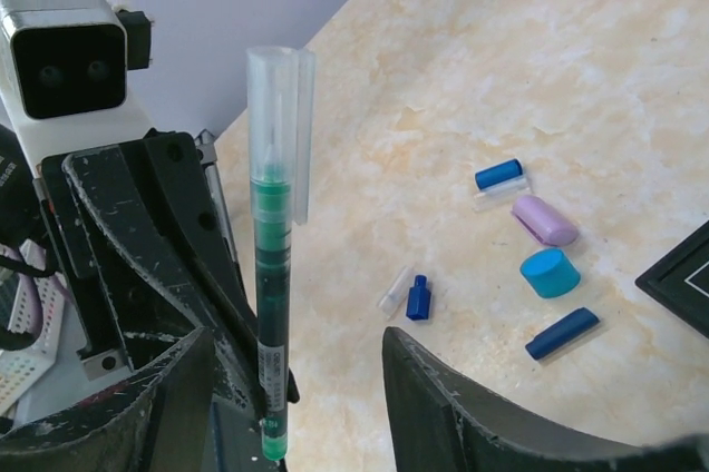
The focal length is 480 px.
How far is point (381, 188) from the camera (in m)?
0.453
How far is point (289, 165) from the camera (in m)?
0.117
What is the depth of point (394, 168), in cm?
45.6
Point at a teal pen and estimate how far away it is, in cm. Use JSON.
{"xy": [281, 67], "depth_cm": 10.7}
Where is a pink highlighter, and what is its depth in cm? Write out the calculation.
Pixel: (546, 225)
Opposite edges: (518, 200), (568, 244)
Size in the image = √((568 − 518)² + (244 − 200)²) = 67 px
Real size ≈ 4.2 cm
Depth = focal length × real size ÷ size in the image = 480 × 4.2 ÷ 67 = 30.1 cm
